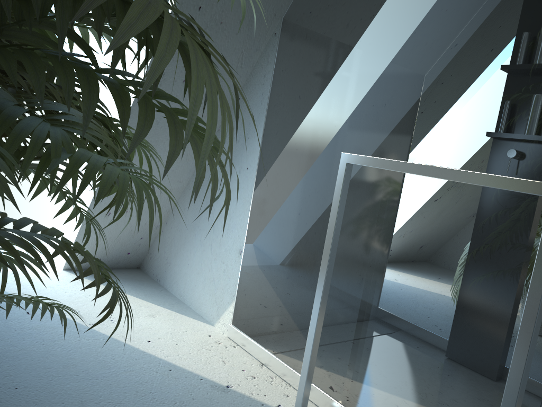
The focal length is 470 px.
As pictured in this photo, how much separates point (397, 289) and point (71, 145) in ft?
3.66

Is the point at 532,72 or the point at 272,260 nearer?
the point at 532,72

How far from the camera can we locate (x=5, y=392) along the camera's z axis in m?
1.39

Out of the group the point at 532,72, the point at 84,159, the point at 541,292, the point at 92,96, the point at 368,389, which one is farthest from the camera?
the point at 368,389

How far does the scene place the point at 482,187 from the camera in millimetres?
1205

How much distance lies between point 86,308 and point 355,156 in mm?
1430

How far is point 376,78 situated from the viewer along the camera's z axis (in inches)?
59.1

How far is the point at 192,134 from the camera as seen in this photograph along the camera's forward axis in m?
0.41

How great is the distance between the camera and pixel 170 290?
2508mm

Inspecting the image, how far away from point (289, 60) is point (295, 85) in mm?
111

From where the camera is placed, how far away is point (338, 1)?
5.43 ft

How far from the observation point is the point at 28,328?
1.81 m

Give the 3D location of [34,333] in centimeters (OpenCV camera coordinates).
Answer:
(-90, 49, 178)

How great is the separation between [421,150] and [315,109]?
0.49 metres

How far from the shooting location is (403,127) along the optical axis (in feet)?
4.62

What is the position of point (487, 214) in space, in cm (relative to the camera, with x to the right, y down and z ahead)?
(55, 3, 119)

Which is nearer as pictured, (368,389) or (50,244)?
(50,244)

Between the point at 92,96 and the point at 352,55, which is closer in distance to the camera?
the point at 92,96

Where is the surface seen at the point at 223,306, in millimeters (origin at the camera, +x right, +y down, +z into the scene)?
(-212, 458, 2100)

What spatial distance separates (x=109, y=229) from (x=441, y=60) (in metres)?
1.83

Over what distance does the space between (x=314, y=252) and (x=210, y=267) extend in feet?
2.29

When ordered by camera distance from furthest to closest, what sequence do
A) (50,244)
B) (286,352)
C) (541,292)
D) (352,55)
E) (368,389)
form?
(286,352) → (352,55) → (368,389) → (541,292) → (50,244)

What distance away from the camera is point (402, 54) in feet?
4.68
